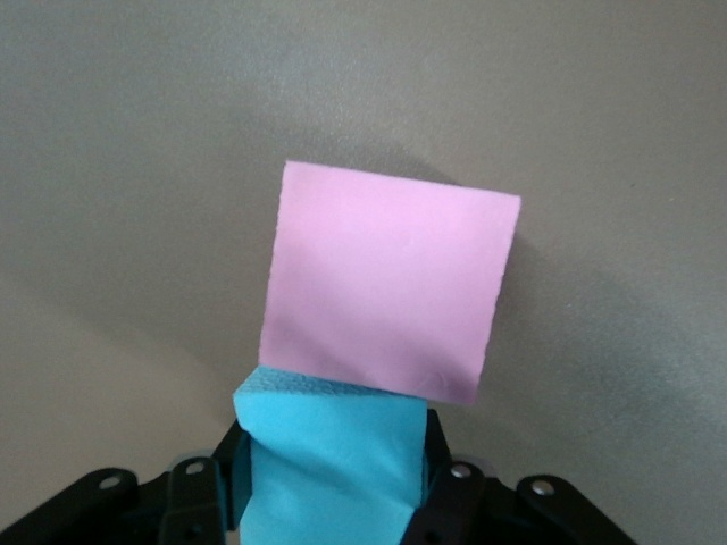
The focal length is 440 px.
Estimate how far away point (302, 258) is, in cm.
12.3
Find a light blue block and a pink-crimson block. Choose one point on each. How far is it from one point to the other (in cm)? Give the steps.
Light blue block: at (336, 445), depth: about 13.4 cm
Pink-crimson block: at (387, 271), depth: about 12.0 cm
Gap across the image: about 5.5 cm
Depth gap = 13.4 - 12.0 = 1.4 cm
Total distance = sqrt(gap across the image^2 + depth gap^2) = sqrt(5.5^2 + 1.4^2) = 5.7 cm
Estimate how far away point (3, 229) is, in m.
0.20
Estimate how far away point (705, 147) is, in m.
0.16
